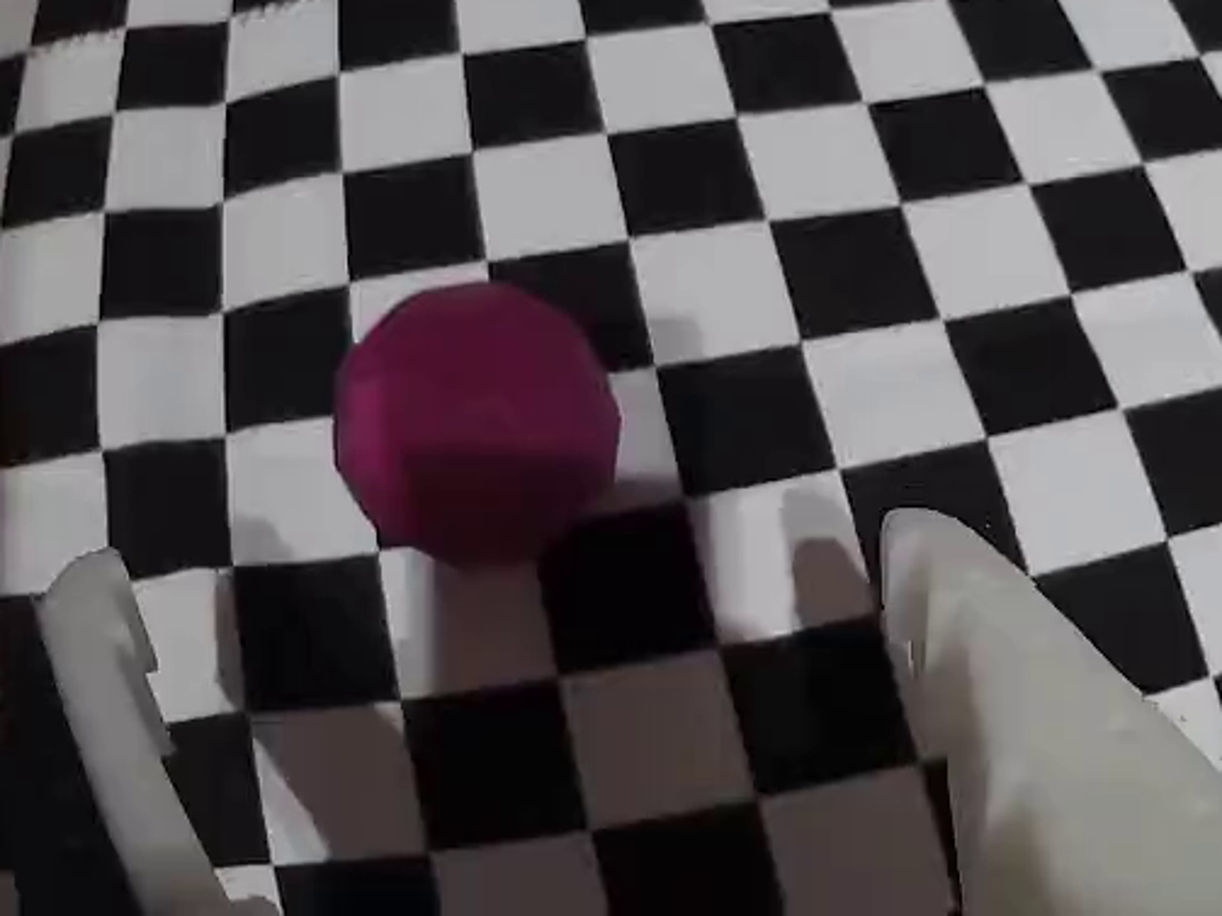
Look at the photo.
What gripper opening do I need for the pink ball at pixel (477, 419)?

3.3 cm

